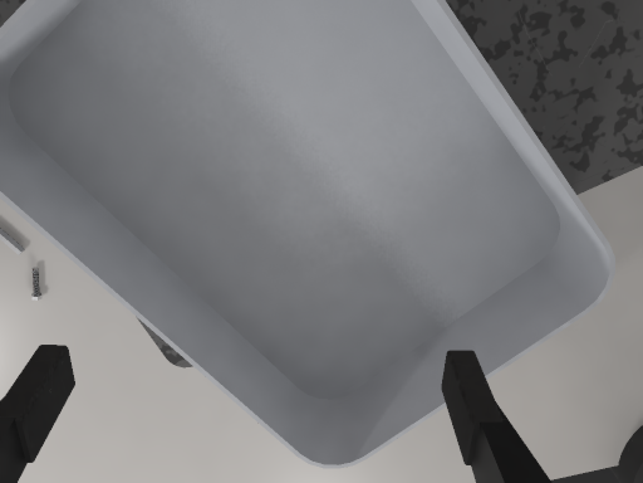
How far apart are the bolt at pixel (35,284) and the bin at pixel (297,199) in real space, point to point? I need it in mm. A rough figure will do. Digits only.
142
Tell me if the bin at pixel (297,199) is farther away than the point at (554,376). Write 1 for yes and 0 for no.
0
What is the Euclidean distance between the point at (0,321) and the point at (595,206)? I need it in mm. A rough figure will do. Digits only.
320
